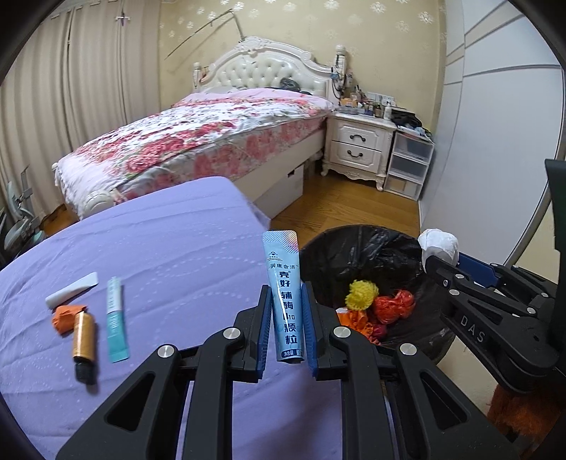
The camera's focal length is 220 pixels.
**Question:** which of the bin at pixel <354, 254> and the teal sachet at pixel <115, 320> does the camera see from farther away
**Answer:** The bin.

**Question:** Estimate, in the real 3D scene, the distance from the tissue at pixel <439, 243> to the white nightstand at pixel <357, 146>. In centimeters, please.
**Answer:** ~161.7 cm.

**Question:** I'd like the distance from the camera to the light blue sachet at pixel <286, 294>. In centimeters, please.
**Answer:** ~11.8 cm.

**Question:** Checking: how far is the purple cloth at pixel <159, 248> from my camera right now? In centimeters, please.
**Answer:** ~23.4 cm.

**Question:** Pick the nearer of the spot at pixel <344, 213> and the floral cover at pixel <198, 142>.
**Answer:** The floral cover at pixel <198, 142>.

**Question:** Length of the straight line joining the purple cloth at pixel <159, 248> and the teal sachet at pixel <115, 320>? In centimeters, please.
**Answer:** ~10.9 cm.

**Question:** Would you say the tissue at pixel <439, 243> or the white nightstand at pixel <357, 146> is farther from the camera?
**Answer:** The white nightstand.

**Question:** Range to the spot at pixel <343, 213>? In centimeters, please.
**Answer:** ~142.0 cm.

